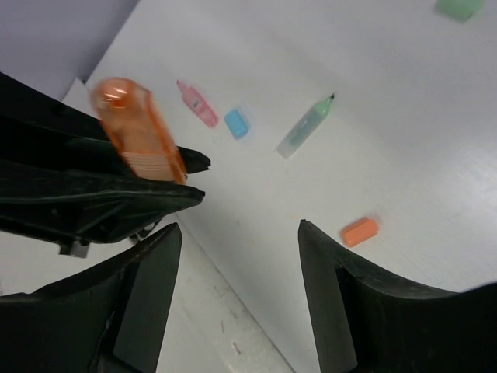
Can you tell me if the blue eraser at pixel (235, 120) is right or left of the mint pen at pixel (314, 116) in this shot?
Left
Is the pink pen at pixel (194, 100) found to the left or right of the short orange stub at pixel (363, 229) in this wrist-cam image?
Left
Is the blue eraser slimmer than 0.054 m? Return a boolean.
True
